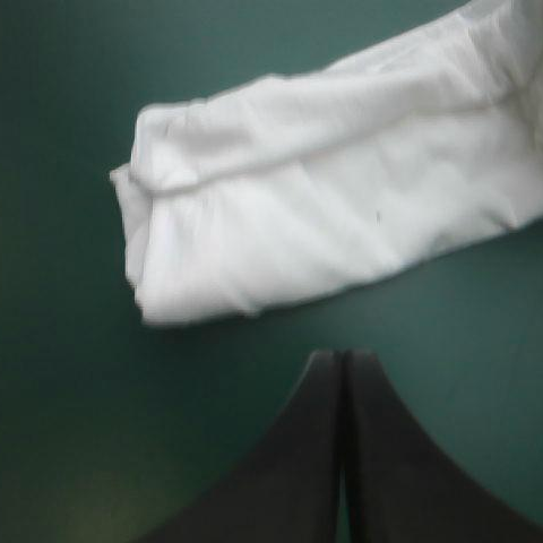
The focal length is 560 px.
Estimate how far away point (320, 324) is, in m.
0.308
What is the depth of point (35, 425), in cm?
29.8
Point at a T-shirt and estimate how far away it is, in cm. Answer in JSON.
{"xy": [346, 216], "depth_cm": 30.9}
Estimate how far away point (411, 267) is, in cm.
31.5
